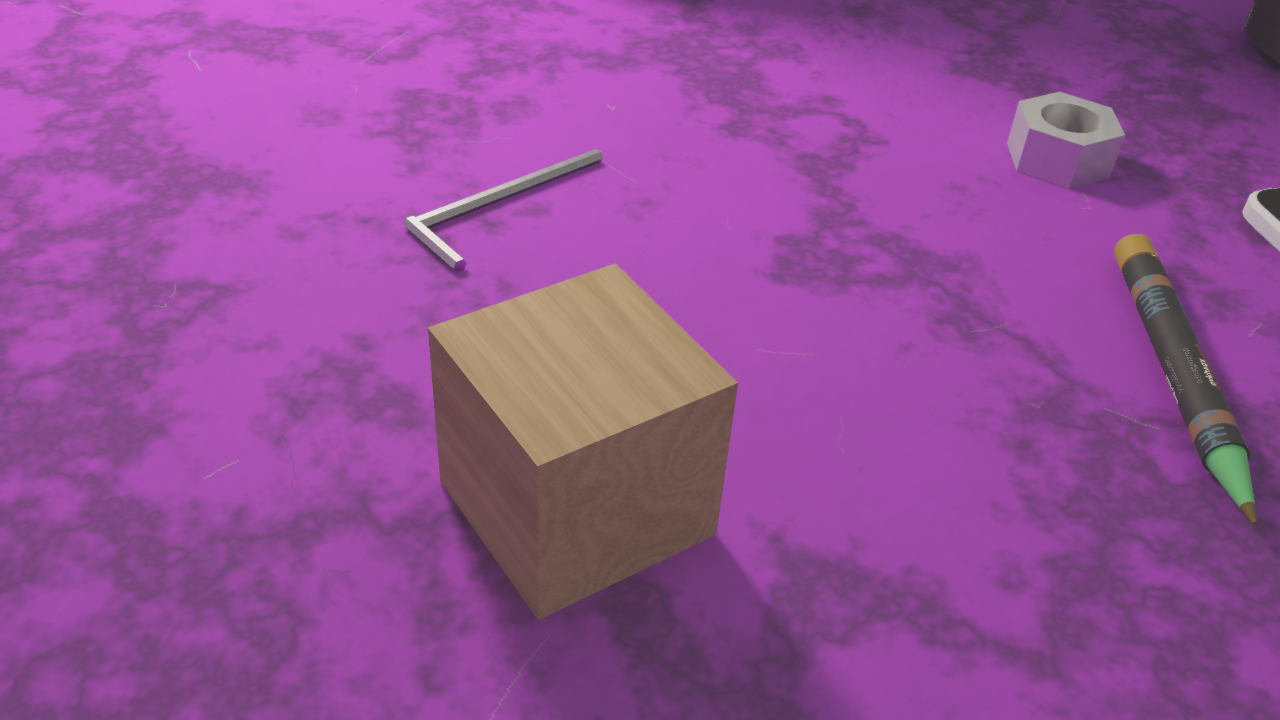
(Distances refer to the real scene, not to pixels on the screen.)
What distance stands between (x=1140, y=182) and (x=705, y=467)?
0.765 ft

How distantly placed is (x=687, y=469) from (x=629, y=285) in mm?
45

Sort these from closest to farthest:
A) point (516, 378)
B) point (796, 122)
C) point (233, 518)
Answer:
point (516, 378)
point (233, 518)
point (796, 122)

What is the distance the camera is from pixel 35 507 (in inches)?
10.86

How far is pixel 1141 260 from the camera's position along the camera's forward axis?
0.356 metres

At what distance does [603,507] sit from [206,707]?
0.089 meters

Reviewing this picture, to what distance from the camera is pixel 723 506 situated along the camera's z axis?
0.943ft

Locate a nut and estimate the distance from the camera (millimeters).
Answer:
(1062, 148), 398 millimeters

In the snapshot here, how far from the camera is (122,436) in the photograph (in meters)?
0.294

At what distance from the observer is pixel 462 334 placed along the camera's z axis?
25.6 centimetres

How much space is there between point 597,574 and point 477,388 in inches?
2.00

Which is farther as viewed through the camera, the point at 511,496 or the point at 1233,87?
the point at 1233,87

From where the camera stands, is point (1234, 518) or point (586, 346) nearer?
point (586, 346)

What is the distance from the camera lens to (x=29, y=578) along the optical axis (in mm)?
261

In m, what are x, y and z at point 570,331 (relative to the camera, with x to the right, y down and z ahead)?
(-0.015, -0.006, 0.259)

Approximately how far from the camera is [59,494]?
27.9 cm

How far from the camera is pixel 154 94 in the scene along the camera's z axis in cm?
42.1

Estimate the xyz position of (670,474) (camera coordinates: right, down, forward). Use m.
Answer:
(0.007, 0.024, 0.255)

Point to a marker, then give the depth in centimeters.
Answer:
(1187, 370), 31.9 centimeters
